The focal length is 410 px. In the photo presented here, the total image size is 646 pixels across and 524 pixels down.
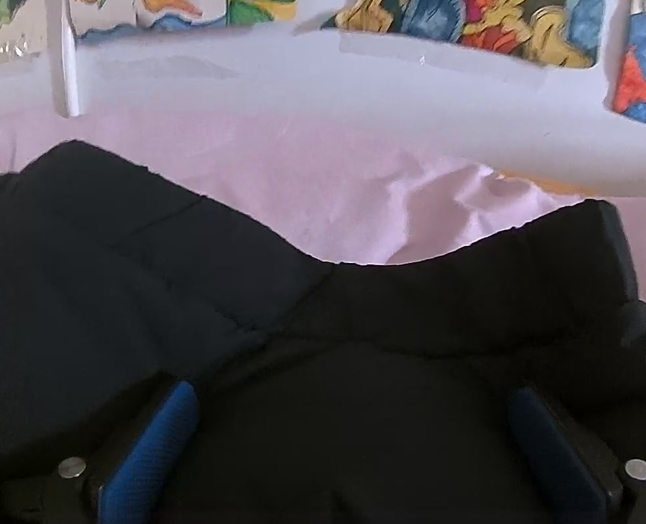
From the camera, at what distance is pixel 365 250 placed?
0.204m

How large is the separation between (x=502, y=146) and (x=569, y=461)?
0.304 meters

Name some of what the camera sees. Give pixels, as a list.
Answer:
- jacket (230, 285)

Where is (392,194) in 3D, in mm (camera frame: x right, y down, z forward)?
(42, -41, 243)

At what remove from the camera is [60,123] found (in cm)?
28.7

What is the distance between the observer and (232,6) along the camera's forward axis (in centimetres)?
29.4

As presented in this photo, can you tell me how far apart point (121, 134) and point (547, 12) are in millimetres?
352

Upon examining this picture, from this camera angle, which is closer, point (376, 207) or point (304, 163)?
point (376, 207)

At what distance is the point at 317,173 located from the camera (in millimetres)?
253

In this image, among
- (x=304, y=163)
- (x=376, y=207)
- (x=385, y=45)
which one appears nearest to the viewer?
(x=376, y=207)

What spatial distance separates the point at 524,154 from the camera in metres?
0.315

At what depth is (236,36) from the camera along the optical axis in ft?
1.029

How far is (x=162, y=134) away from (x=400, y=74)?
7.71 inches

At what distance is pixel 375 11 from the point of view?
0.926 feet

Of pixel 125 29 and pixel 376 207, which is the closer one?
pixel 376 207

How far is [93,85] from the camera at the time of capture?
363mm

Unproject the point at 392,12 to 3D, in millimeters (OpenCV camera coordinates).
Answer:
(52, -201, 280)

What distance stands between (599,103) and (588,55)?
4.3 centimetres
